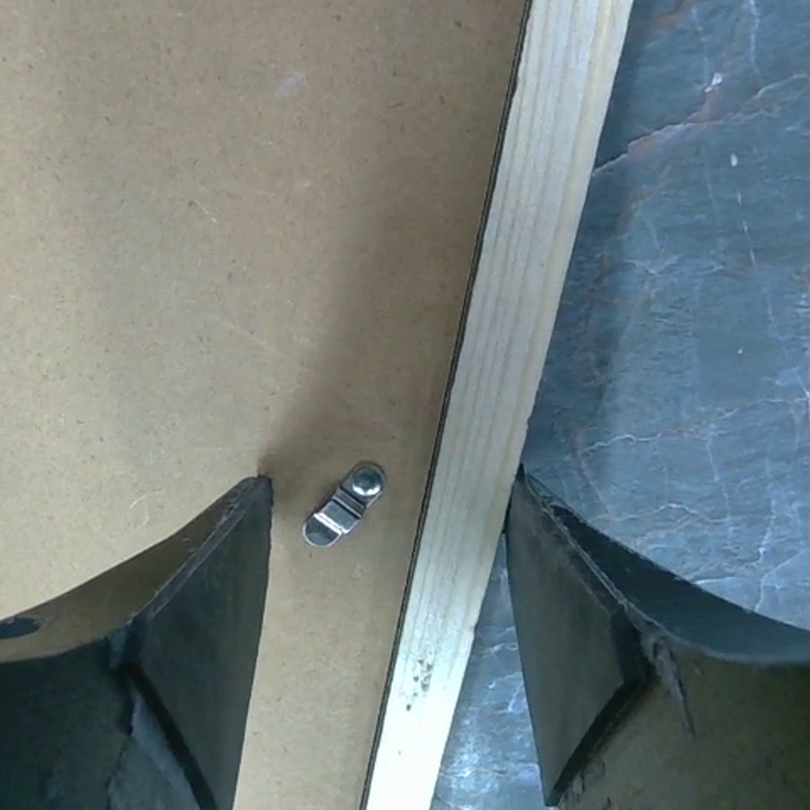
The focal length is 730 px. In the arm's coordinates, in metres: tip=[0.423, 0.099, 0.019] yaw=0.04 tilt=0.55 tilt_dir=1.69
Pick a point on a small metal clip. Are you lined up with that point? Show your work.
Small metal clip: pixel (345, 503)
Spot straight below the gripper: (387, 485)
Offset right in the picture: about -0.009 m
Offset up in the picture: about -0.005 m
Picture right, in the arm's axes = (cos(yaw), sin(yaw)) = (cos(0.04), sin(0.04)) = (0.999, 0.040)
Picture up, in the arm's axes = (-sin(yaw), cos(yaw)) = (-0.040, 0.999)
Move = offset right * picture right + offset up * picture up = -0.009 * (0.999, 0.040) + (-0.005) * (-0.040, 0.999) = (-0.009, -0.005) m
New position = tip + move = (0.423, 0.099) + (-0.009, -0.005) = (0.414, 0.094) m
Distance to move = sqrt((-0.009)^2 + (-0.005)^2) = 0.010 m
Lined up (within 0.02 m)? 0.010 < 0.02, so yes
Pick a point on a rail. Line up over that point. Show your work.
Rail: pixel (518, 287)
Spot straight below the gripper: (387, 485)
Offset right in the picture: about 0.024 m
Offset up in the picture: about 0.043 m
Picture right, in the arm's axes = (cos(yaw), sin(yaw)) = (cos(0.04), sin(0.04)) = (0.999, 0.040)
Picture up, in the arm's axes = (-sin(yaw), cos(yaw)) = (-0.040, 0.999)
Move = offset right * picture right + offset up * picture up = 0.024 * (0.999, 0.040) + 0.043 * (-0.040, 0.999) = (0.022, 0.044) m
New position = tip + move = (0.423, 0.099) + (0.022, 0.044) = (0.445, 0.143) m
Distance to move = sqrt(0.022^2 + 0.044^2) = 0.049 m
Lined up before moving (within 0.02 m)? 0.049 >= 0.02, so no
